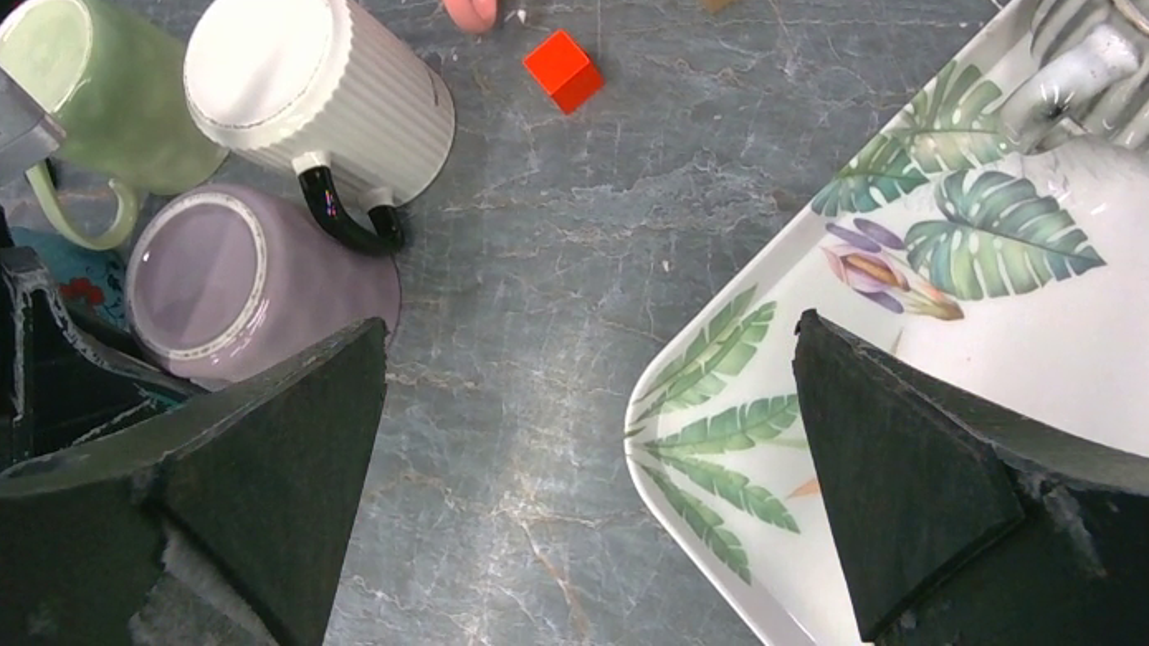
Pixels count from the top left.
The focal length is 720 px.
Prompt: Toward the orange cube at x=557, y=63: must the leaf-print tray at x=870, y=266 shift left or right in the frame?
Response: left

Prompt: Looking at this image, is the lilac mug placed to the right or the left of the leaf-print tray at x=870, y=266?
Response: left

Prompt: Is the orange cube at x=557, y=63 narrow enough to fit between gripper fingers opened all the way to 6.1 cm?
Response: yes

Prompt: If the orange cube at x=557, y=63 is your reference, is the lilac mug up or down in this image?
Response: down

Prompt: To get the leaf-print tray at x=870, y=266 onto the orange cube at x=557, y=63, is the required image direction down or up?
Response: up

